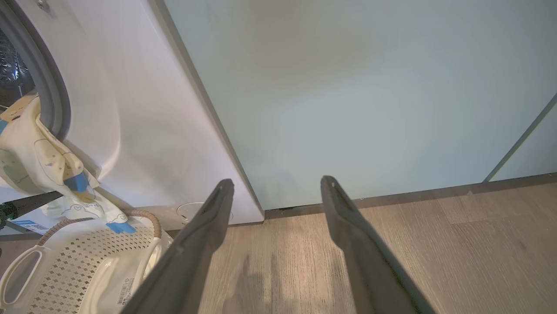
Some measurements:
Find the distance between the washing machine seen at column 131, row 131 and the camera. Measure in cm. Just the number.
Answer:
25.9
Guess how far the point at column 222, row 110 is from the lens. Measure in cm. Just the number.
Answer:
24.0
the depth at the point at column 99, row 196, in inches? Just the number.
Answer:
14.0
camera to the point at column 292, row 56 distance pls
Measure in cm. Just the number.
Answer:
19.8
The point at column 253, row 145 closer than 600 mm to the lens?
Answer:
yes
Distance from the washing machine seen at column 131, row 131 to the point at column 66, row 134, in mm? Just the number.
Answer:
119
